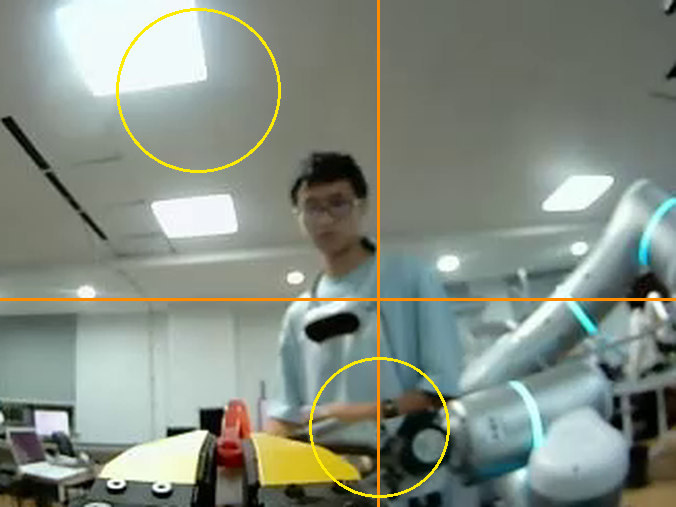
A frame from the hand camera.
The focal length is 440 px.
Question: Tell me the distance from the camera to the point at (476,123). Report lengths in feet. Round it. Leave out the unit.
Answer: 9

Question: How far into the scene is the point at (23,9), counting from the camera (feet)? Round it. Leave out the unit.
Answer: 4

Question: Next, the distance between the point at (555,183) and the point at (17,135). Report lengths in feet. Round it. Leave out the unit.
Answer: 14

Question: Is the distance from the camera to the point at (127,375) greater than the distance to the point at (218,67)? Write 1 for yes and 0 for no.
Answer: 1

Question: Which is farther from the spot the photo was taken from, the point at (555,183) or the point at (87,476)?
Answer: point at (555,183)

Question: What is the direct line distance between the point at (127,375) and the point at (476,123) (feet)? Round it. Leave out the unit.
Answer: 15

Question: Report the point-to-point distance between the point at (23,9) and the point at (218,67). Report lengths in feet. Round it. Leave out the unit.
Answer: 3

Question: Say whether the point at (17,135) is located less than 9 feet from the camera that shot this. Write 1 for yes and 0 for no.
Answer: 1

